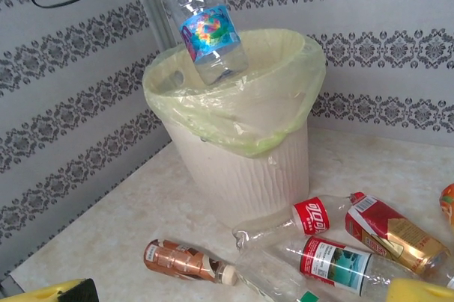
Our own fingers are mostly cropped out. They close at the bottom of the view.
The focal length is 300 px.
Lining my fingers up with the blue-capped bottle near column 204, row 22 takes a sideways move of 4.4 centimeters to the left.
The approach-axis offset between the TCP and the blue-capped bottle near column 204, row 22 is 34.5 centimeters.
